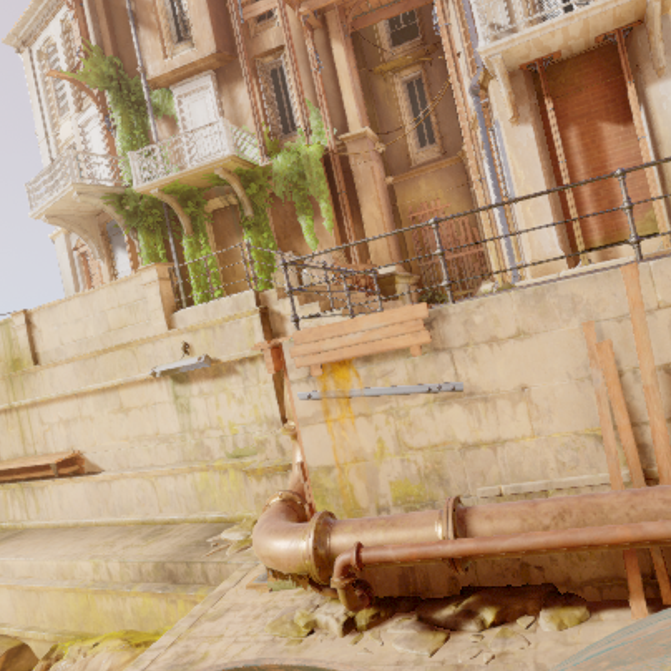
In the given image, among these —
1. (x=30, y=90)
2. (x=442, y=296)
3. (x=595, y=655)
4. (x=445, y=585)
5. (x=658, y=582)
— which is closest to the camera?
(x=595, y=655)

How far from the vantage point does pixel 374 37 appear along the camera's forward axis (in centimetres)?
1739

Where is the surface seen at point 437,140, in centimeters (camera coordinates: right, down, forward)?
(341, -642, 1686)

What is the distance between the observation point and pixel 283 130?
57.9ft

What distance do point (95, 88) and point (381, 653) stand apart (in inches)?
792

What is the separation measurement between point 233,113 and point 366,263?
6.85 m

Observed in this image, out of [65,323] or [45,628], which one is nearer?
[45,628]

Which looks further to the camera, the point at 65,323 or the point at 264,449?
the point at 65,323

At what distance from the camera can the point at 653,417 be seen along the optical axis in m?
4.79

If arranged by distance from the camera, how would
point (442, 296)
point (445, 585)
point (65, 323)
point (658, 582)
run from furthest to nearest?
point (442, 296) → point (65, 323) → point (445, 585) → point (658, 582)

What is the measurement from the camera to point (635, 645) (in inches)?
137

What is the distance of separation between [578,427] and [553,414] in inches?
11.0

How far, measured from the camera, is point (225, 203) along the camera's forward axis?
1801cm

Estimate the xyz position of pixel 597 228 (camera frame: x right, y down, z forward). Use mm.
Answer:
(5375, -2200, 10234)

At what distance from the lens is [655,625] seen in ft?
11.9

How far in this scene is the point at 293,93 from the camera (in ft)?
56.1

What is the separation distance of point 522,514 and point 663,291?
8.49 feet

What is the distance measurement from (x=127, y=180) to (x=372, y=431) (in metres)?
16.2

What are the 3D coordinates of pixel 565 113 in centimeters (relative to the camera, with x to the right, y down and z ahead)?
(477, -459, 1029)

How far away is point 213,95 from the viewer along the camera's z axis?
17754 millimetres

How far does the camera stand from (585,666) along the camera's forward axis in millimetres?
3505

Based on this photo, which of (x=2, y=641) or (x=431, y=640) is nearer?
(x=431, y=640)

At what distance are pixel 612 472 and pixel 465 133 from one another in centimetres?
1108
